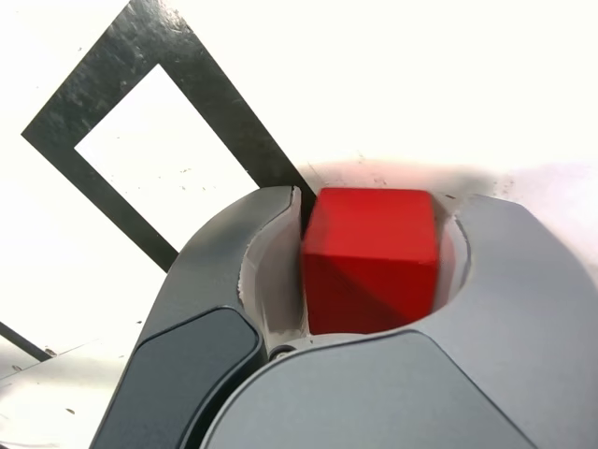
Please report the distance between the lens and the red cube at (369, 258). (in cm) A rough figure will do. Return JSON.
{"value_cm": 10}
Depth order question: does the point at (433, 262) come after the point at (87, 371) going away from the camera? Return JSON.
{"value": false}
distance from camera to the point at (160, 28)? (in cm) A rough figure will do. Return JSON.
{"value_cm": 12}
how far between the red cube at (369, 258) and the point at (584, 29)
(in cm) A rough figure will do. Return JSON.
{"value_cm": 8}
